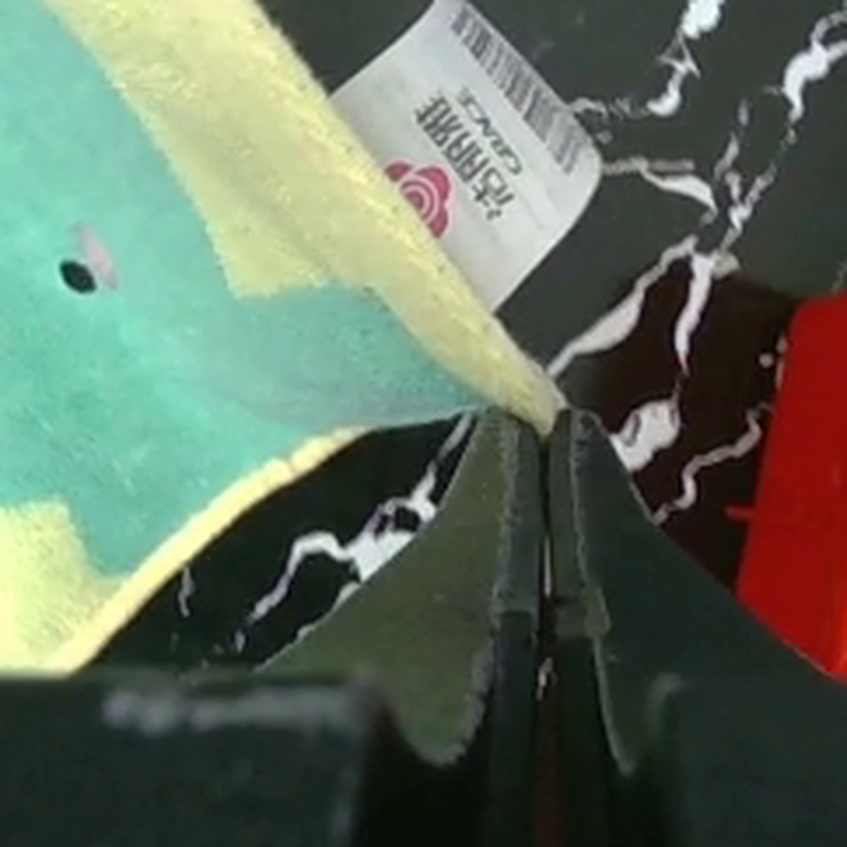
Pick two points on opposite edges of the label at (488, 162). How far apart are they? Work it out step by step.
True size: about 6.1 cm
Opposite edges: (386, 52), (558, 237)
Size in the image = sqrt((558 - 386)^2 + (237 - 52)^2) = 253 px
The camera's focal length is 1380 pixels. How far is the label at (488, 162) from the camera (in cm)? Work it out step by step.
Distance from the camera = focal length * true size / size in the image = 1380 * 6.1 / 253 = 33.3 cm
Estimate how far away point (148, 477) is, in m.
0.294
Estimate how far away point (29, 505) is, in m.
0.288
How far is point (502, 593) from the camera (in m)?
0.094
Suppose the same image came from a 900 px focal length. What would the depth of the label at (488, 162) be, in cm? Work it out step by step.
Distance from the camera = focal length * true size / size in the image = 900 * 6.1 / 253 = 21.7 cm
